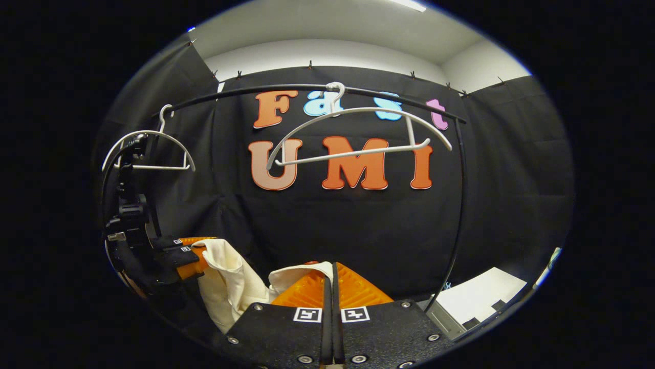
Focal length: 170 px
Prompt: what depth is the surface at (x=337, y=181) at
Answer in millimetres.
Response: 807

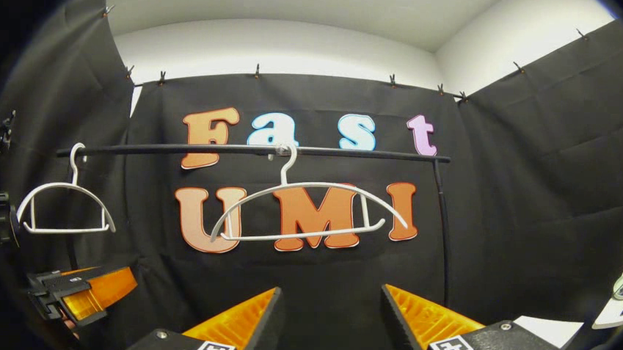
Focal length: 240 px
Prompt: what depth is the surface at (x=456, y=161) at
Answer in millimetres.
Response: 1323

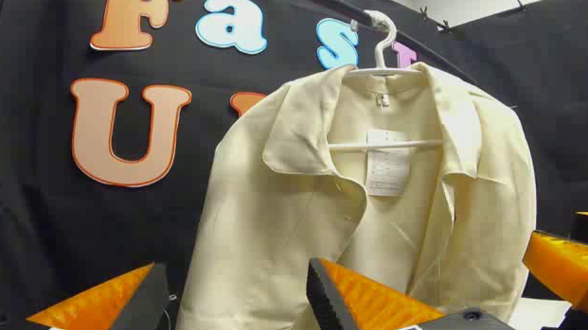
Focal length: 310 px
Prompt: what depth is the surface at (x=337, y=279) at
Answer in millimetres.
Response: 131

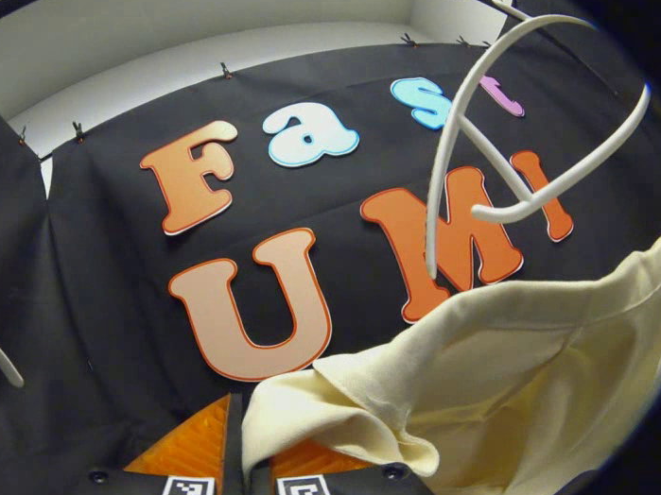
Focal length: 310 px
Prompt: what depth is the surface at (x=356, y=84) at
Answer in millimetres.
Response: 749

